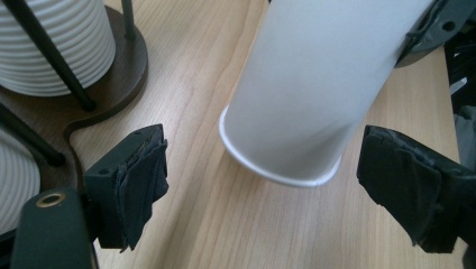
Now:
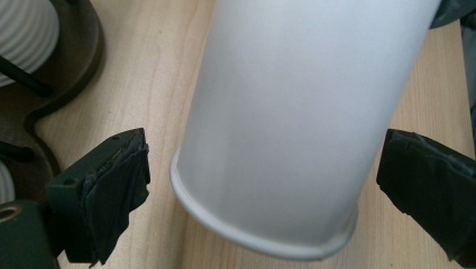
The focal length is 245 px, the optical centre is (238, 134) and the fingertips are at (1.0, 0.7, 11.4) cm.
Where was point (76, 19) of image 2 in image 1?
[130, 52]
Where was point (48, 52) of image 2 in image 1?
[101, 74]
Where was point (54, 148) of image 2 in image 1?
[82, 158]
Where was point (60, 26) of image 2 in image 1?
[115, 55]
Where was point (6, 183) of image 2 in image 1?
[35, 181]
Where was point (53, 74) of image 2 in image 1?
[99, 93]
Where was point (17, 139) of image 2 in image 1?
[54, 144]
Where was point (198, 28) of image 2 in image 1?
[229, 77]
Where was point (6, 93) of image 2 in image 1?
[56, 102]
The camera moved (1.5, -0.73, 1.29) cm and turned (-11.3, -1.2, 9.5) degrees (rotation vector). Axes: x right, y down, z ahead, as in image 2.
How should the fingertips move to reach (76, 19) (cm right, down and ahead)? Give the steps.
In image 1: (130, 52)
Lens distortion: small
Corrected for the turn = (130, 52) rotated by (11.3, 1.2, -9.5) degrees = (110, 16)
Parallax in x = 110 - 76 = 34 px
Pixels from centre = 110 - 238 = -128 px
Depth = (focal length * move right - pixels from centre * move ahead) / parallax = (245 * 1.5 - (-128) * 1.29) / 34 = (367.5 - (-165.12)) / 34 = 532.62 / 34 = 15.7 cm
Right of the camera ~ -10.5 cm
Down from the camera ~ -7.5 cm
Offset = (right, down, depth) - fingertips = (-10.5, -7.5, 15.7) - (1.0, 0.7, 11.4) = (-11.5, -8.2, 4.3) cm
Between the fingers? no
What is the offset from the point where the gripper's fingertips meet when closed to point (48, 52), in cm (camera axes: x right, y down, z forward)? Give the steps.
In image 1: (101, 74)
Lens distortion: small
Corrected for the turn = (101, 74) rotated by (11.3, 1.2, -9.5) degrees = (87, 46)
Parallax in x = 87 - 48 = 39 px
Pixels from centre = 87 - 238 = -151 px
Depth = (focal length * move right - pixels from centre * move ahead) / parallax = (245 * 1.5 - (-151) * 1.29) / 39 = (367.5 - (-194.79)) / 39 = 562.29 / 39 = 14.4 cm
Right of the camera ~ -11.3 cm
Down from the camera ~ -4.9 cm
Offset = (right, down, depth) - fingertips = (-11.3, -4.9, 14.4) - (1.0, 0.7, 11.4) = (-12.3, -5.6, 3.0) cm
Between the fingers? no
